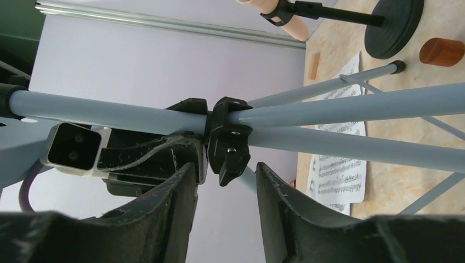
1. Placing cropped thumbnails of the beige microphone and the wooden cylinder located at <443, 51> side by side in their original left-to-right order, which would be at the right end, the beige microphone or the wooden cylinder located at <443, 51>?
The wooden cylinder
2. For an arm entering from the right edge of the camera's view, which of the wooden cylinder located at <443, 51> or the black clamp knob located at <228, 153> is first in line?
The wooden cylinder
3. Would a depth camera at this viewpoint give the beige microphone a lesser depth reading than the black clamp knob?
No
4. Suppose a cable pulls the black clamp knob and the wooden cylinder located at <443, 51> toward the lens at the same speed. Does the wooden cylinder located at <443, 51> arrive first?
No
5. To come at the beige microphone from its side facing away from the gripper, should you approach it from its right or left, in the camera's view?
Right
